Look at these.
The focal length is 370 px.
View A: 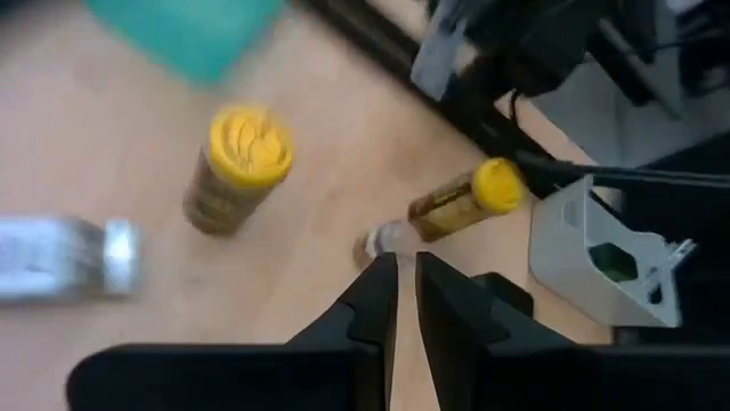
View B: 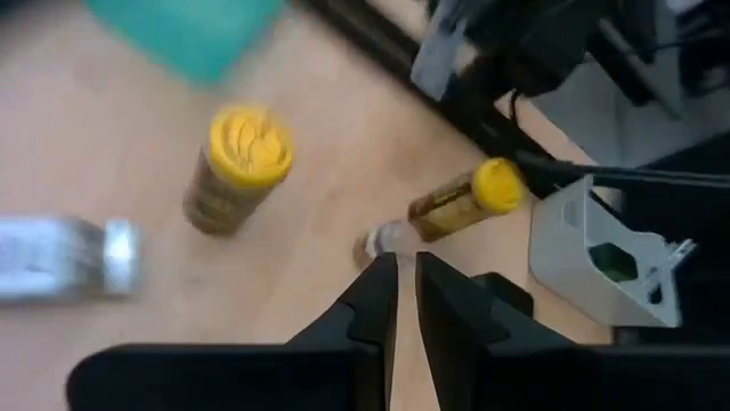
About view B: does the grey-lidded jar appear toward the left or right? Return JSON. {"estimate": "left"}
